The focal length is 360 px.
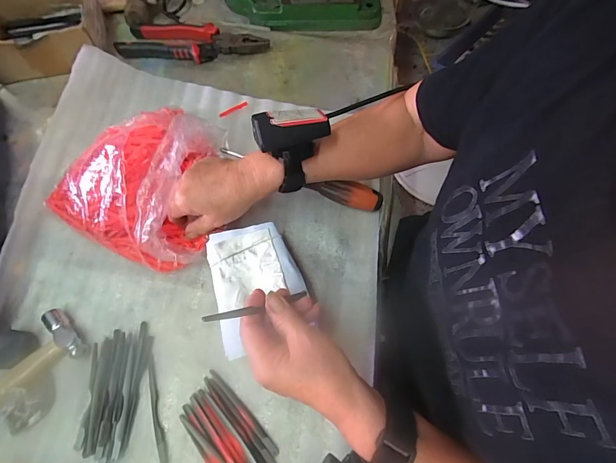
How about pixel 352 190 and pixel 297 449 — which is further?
pixel 352 190

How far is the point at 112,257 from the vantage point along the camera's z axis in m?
0.424

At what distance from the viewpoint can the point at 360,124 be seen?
366 mm

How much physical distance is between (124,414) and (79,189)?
24.2 centimetres

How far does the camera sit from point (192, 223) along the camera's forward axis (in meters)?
0.397

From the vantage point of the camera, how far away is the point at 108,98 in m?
0.511

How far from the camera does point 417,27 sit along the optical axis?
1322 millimetres

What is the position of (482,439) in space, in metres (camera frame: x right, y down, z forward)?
(0.118, 0.140, 0.242)

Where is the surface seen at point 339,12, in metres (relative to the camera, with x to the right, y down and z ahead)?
(0.051, -0.354, 0.578)

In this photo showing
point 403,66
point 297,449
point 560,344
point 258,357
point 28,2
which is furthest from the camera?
point 403,66

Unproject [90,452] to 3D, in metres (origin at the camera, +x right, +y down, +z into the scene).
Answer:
(-0.206, 0.209, 0.339)

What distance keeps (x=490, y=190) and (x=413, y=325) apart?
179 mm

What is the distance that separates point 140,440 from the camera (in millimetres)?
346

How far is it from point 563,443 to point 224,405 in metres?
0.284

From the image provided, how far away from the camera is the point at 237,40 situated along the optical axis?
0.545 m

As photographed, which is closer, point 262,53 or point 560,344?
point 560,344

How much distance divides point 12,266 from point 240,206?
0.275m

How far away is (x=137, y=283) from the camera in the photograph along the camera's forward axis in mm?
414

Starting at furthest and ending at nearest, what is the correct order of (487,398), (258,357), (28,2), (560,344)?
(28,2) → (258,357) → (487,398) → (560,344)

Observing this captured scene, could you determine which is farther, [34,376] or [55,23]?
[55,23]

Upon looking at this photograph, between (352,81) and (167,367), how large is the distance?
0.462m

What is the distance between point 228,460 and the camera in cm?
33.3

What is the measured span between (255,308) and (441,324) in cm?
15.3
